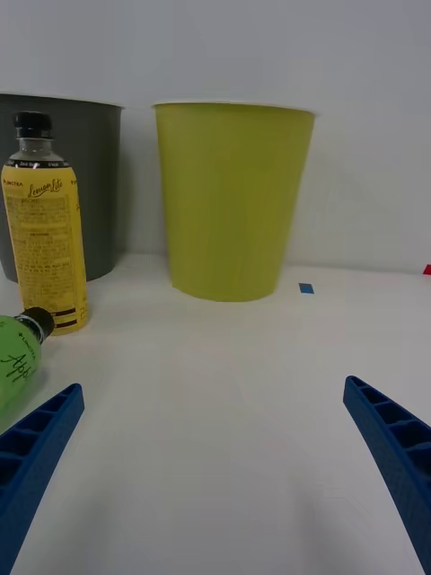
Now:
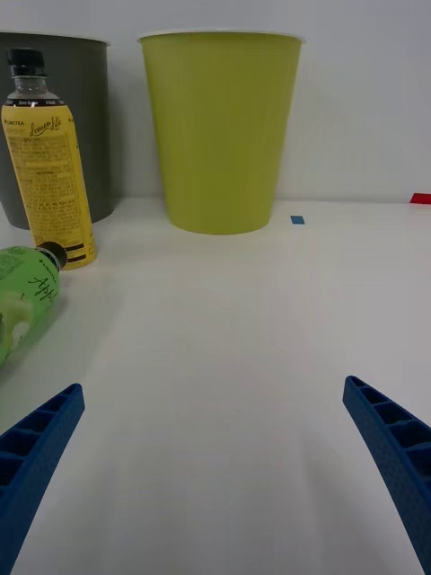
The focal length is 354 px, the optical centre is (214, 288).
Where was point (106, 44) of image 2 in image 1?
[121, 108]
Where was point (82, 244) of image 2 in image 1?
[73, 309]
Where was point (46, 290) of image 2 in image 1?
[21, 369]
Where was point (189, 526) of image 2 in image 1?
out of view
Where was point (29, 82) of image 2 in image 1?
[33, 144]
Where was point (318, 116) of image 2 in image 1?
[329, 184]
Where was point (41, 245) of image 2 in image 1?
[27, 312]
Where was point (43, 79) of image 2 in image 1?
[49, 141]
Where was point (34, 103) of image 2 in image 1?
[36, 165]
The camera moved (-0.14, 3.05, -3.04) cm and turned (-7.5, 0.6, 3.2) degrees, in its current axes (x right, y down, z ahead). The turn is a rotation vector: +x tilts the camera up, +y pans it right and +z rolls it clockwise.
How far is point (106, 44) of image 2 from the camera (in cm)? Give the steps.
Same point in image 1: (121, 108)
Lens distortion: small
Without the rotation = (121, 108) rotated by (7.5, -0.6, -3.2) degrees = (97, 51)
Shift in x = 97 - 106 = -9 px, too small to triangulate
Depth ~ 45.0 cm
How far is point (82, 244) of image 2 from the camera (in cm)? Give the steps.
Same point in image 1: (73, 309)
Lens distortion: small
Without the rotation = (73, 309) rotated by (7.5, -0.6, -3.2) degrees = (69, 271)
Shift in y = 271 - 244 = 27 px
Pixels from centre = 271 - 288 = -17 px
Depth = (focal length * move down - pixels from centre * move ahead) / shift = (354 * 3.05 - (-17) * (-3.04)) / 27 = (1079.7 - 51.68) / 27 = 1028.02 / 27 = 38.1 cm
